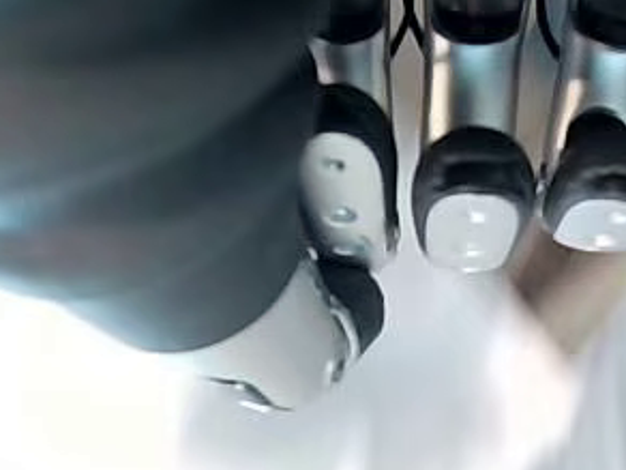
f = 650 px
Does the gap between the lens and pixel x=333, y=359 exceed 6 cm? Yes
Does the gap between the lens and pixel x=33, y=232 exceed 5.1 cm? Yes
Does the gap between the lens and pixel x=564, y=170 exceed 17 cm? No
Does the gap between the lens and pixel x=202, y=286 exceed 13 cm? No
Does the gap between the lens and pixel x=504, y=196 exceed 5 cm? Yes
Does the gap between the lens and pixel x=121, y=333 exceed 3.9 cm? Yes
